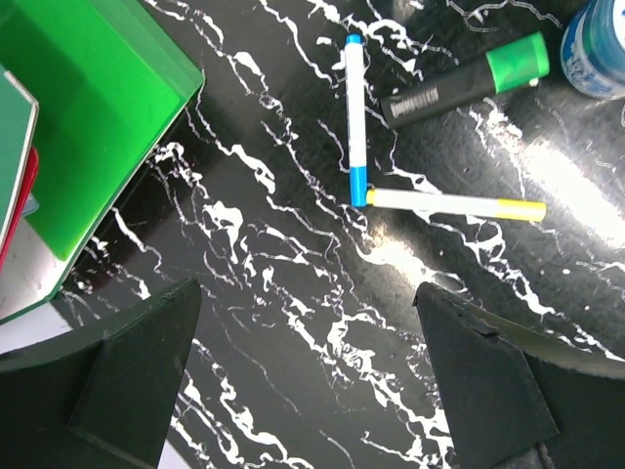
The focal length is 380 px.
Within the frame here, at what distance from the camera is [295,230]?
0.321 metres

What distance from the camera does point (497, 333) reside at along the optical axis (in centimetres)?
9.2

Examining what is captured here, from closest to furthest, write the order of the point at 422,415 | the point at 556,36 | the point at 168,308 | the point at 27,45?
1. the point at 168,308
2. the point at 556,36
3. the point at 422,415
4. the point at 27,45

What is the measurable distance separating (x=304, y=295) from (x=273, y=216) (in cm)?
7.3

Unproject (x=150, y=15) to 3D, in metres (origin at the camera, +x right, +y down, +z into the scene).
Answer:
(-0.140, -0.191, 0.322)

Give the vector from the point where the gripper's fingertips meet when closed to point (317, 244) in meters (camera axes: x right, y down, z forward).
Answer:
(0.005, -0.014, 0.169)

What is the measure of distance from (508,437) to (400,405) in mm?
264

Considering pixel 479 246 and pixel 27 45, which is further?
pixel 27 45

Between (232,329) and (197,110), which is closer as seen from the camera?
(197,110)

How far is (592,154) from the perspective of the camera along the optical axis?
25.0 cm

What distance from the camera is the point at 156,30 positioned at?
0.321m

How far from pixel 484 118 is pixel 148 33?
0.282 metres

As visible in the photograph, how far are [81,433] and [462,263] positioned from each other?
26.6 centimetres

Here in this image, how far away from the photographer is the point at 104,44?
1.094 feet

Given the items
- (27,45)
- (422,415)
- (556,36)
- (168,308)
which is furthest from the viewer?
(27,45)

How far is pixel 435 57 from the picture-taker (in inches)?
10.46

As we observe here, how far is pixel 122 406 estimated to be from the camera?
8.9 cm

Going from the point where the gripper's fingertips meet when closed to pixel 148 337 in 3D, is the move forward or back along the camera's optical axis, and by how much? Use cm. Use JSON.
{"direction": "back", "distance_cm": 4.6}

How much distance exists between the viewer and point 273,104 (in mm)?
306

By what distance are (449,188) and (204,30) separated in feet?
0.770

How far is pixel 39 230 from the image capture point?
15.14 inches

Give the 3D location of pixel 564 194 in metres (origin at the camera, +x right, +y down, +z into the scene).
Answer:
(0.172, -0.030, 0.259)

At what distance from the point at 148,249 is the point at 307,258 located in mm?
162

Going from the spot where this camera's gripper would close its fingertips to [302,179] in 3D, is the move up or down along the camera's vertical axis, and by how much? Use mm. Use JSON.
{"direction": "up", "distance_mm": 67}

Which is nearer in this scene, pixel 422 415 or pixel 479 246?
pixel 479 246

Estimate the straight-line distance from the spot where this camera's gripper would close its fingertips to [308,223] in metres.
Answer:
0.171

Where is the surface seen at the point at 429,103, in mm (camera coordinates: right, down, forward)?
(79, -93, 260)
